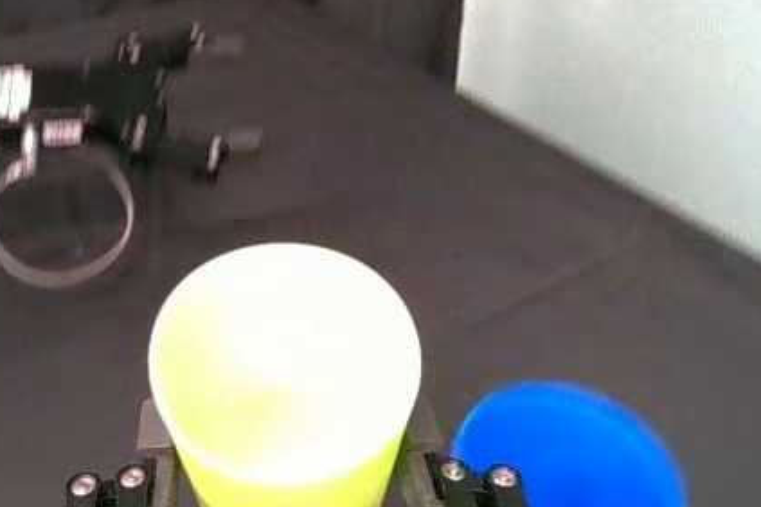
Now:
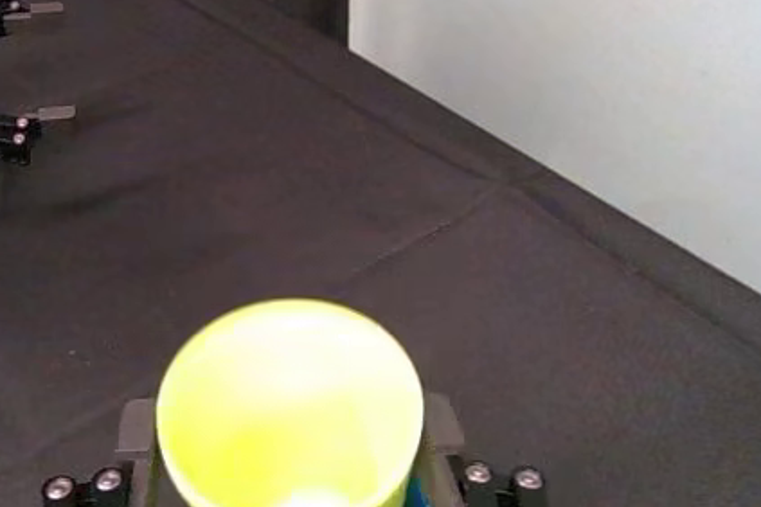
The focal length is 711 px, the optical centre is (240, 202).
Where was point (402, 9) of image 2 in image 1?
[505, 63]
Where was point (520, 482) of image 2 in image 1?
on the gripper
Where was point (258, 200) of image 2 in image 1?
[406, 232]
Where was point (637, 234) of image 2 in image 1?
out of view
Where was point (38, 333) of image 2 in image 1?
hidden
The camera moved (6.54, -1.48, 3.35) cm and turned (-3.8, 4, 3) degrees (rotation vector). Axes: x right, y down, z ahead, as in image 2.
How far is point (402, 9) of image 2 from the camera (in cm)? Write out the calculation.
Match in image 1: (505, 63)
Lens distortion: small
Without the rotation = (505, 63) rotated by (3.8, -4, -3) degrees = (445, 5)
Shift in x = 445 - 402 = 43 px
Pixels from centre = 445 - 240 = 205 px
Depth = (focal length * move right - pixels from centre * move ahead) / shift = (711 * 6.54 - 205 * 3.35) / 43 = (4649.94 - 686.75) / 43 = 3963.19 / 43 = 92.2 cm
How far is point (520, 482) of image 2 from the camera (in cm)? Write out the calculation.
Match in image 1: it moves with the camera, so can't triangulate
Depth ~ 14.9 cm
